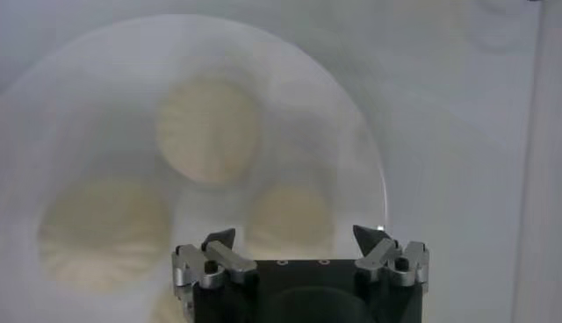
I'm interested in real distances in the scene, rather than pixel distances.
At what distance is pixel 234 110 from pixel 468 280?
0.319m

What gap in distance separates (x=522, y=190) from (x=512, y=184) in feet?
0.060

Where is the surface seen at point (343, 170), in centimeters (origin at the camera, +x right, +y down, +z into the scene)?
(5.5, 0.5, 26.9)

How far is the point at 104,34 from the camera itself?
0.204m

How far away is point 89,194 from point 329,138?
0.648ft

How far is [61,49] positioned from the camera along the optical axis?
198mm

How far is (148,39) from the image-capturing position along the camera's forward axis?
0.214 metres

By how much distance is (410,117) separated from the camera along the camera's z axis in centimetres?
30.2

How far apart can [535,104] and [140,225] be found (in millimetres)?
452

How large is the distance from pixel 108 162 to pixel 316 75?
0.592 ft

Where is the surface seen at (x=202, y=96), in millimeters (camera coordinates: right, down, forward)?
(-66, -55, 234)

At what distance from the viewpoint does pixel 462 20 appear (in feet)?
1.043

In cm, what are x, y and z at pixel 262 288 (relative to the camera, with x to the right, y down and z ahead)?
(-1.1, 6.1, 14.4)

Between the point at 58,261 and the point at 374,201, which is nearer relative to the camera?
the point at 58,261

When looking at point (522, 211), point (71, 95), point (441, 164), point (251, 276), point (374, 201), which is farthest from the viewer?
point (522, 211)

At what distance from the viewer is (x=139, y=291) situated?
0.226 meters

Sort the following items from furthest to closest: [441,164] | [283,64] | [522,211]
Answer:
1. [522,211]
2. [441,164]
3. [283,64]

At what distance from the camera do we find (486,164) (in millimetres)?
332

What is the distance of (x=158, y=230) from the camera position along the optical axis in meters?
0.229

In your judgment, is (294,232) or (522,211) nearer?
(294,232)

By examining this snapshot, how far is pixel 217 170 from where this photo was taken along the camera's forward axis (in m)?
0.241

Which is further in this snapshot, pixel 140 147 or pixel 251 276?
pixel 140 147

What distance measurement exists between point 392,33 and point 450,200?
18.9cm
